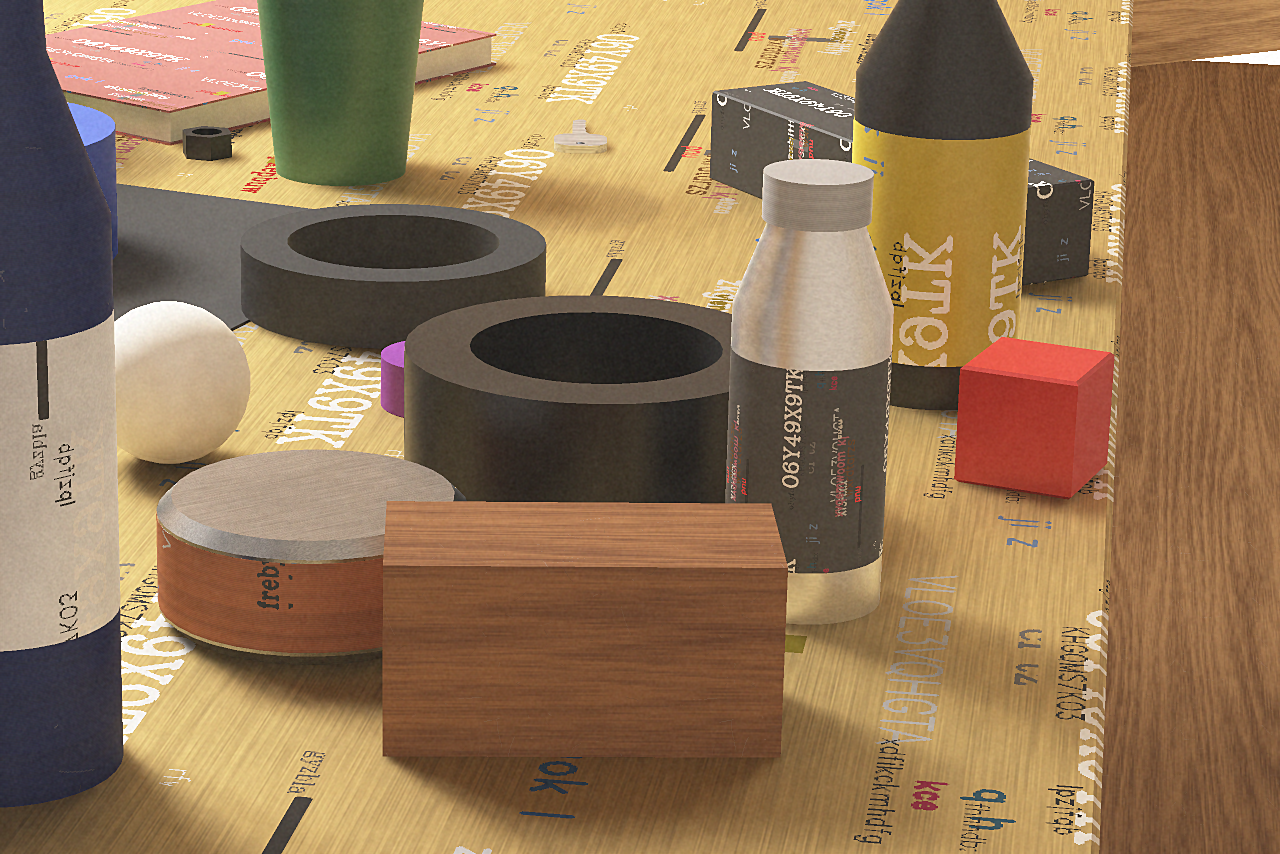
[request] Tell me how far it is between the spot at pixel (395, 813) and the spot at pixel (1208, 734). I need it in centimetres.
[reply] 216.2 cm
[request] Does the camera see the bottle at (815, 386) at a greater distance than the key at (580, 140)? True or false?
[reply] false
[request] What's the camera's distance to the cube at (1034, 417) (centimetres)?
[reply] 106.8 cm
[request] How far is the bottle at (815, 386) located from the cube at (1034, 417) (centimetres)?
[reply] 14.5 cm
